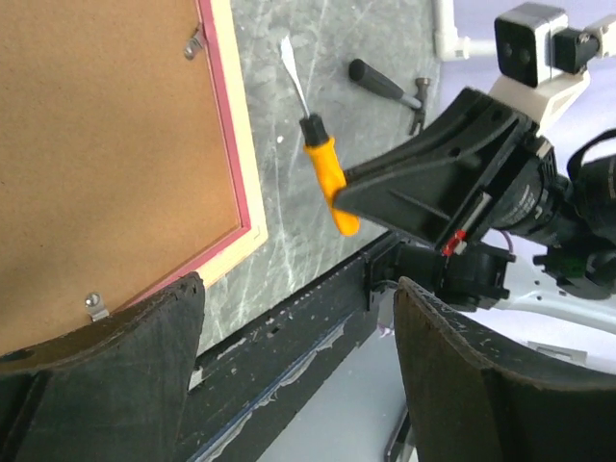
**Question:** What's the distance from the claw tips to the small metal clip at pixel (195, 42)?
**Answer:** 14.6 centimetres.

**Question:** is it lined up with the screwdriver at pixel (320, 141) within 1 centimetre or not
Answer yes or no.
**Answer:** No.

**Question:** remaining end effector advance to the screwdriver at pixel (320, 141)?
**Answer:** 11.0 centimetres.

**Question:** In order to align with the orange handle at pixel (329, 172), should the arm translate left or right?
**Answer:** Right.

